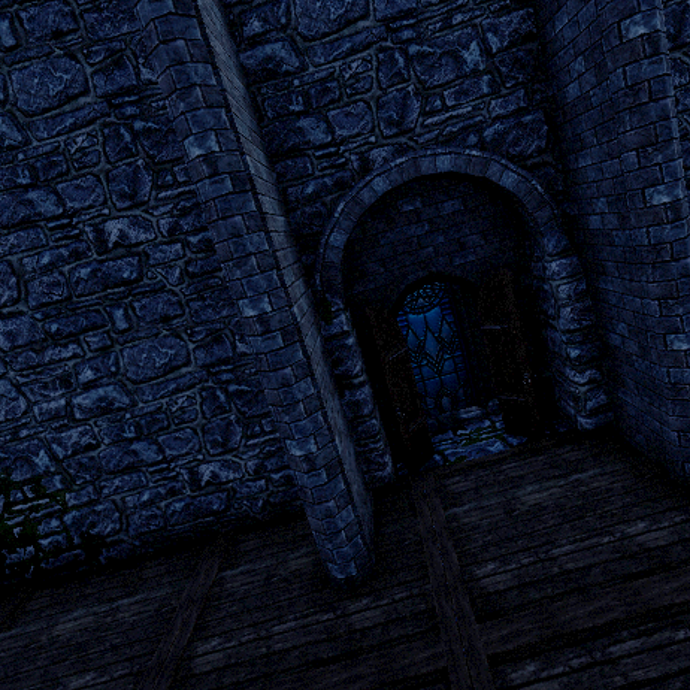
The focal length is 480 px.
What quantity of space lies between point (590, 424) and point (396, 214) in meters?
4.06

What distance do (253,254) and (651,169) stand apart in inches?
152

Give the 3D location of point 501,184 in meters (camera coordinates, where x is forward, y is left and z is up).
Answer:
(5.90, -2.02, 2.07)

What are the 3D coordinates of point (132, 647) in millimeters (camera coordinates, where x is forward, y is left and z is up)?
(5603, 2290, -3298)

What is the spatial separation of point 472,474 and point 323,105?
17.3 feet

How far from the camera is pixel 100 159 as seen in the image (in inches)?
242

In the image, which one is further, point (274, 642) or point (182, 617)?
point (182, 617)

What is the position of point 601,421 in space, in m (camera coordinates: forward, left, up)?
(6.43, -3.62, -1.07)

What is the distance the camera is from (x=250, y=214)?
4.53 m

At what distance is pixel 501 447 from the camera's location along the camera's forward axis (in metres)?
7.17

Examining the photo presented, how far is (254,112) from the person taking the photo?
18.9 feet

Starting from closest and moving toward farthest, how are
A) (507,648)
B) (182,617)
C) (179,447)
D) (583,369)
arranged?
(507,648) < (182,617) < (583,369) < (179,447)

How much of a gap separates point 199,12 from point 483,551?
235 inches

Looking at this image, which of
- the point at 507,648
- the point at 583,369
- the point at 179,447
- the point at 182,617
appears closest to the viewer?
the point at 507,648

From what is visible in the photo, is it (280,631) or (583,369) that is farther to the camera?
(583,369)

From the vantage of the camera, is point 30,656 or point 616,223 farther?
point 30,656

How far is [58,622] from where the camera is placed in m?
6.51

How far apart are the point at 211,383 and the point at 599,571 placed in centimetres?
511

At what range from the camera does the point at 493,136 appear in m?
5.84

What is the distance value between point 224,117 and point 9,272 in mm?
4000

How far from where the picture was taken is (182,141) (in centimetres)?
442

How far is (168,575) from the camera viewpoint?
6711 mm

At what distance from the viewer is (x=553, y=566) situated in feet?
15.3
